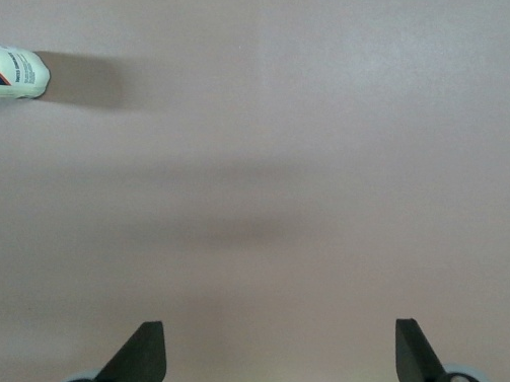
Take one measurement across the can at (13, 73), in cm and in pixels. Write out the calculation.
True span: about 6.8 cm
Edge pixels: (13, 96), (15, 48)
Apparent span = sqrt((15 - 13)^2 + (96 - 48)^2) = 48 px
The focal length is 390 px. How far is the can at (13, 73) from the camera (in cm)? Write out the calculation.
Distance from the camera = focal length * true span / apparent span = 390 * 6.8 / 48 = 55.2 cm
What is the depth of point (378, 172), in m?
0.605
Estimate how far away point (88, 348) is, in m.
0.686
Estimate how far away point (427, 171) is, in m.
0.602
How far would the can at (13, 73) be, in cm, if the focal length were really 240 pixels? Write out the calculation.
Distance from the camera = focal length * true span / apparent span = 240 * 6.8 / 48 = 34.0 cm
